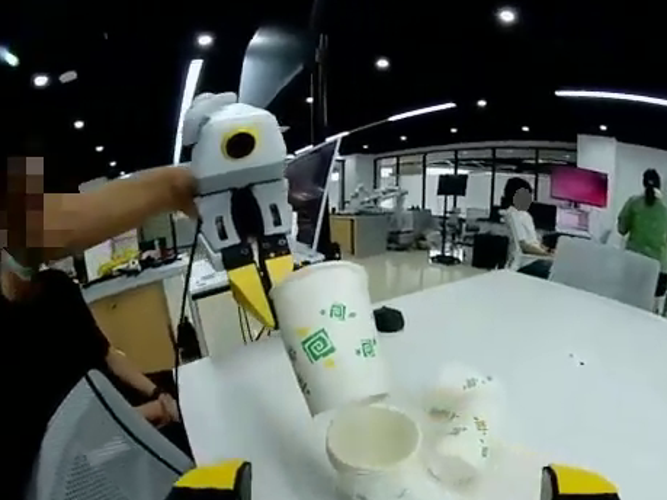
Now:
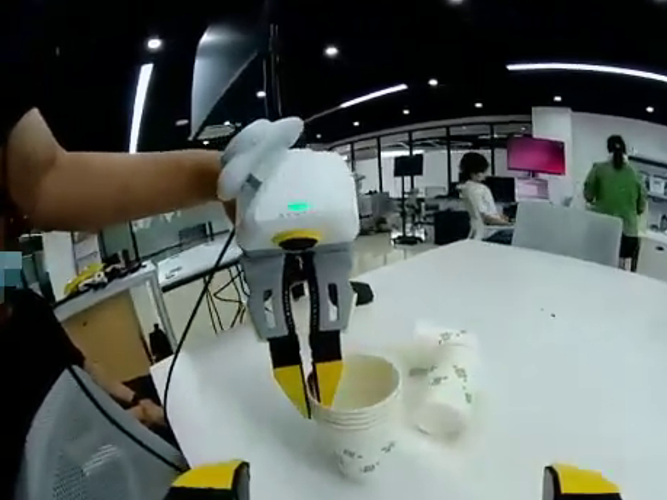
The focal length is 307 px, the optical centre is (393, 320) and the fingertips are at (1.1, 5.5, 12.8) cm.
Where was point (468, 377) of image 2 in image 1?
[488, 430]
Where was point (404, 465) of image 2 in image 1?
out of view
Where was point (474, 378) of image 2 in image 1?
[493, 430]
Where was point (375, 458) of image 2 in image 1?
out of view
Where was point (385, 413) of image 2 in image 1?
[400, 458]
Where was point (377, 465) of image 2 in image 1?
out of view
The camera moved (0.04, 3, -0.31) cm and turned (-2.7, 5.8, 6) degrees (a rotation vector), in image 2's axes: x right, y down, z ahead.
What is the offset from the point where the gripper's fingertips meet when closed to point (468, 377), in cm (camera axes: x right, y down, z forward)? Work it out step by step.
Same point in image 1: (488, 430)
Lens distortion: too large to triangulate
Estimated depth ≈ 29.8 cm
Right of the camera ≈ 7.6 cm
Down from the camera ≈ 5.7 cm
From the fingertips = (right, down, depth) - fingertips = (7.6, 5.7, 29.8) - (1.1, 5.5, 12.8) = (6.5, 0.2, 17.0) cm
Between the fingers? no
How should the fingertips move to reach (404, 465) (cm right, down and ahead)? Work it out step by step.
Same point in image 1: out of view, so can't triangulate
Estimated depth ≈ 26.8 cm
Right of the camera ≈ 1.1 cm
Down from the camera ≈ 13.8 cm
From the fingertips = (right, down, depth) - fingertips = (1.1, 13.8, 26.8) - (1.1, 5.5, 12.8) = (0.0, 8.3, 14.0) cm
Between the fingers? no
